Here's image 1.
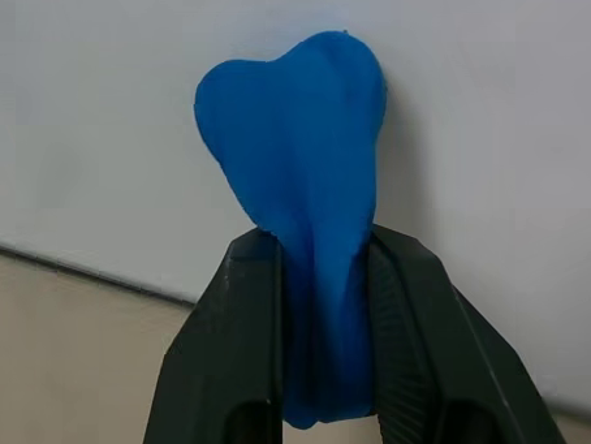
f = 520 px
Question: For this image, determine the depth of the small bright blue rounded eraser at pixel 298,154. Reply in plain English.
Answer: Roughly 3.6 in from the viewpoint.

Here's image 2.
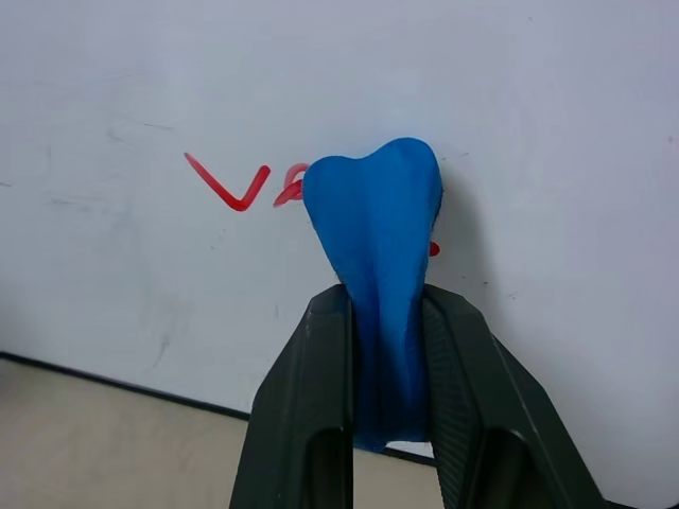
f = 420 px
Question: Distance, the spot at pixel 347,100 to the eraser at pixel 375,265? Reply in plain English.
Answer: My estimate is 2.3 in.

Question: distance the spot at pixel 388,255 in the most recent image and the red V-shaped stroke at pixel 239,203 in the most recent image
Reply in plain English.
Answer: I get 2.9 in.

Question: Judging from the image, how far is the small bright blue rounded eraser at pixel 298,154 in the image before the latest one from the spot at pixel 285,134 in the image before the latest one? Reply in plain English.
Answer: About 0.2 in.

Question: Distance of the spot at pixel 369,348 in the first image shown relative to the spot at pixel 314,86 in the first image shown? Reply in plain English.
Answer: Just about 1.8 in.

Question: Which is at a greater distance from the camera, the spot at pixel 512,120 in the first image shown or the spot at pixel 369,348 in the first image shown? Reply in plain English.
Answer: The farther one is the spot at pixel 512,120 in the first image shown.

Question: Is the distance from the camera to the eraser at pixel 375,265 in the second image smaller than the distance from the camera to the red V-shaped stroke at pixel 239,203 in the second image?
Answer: yes

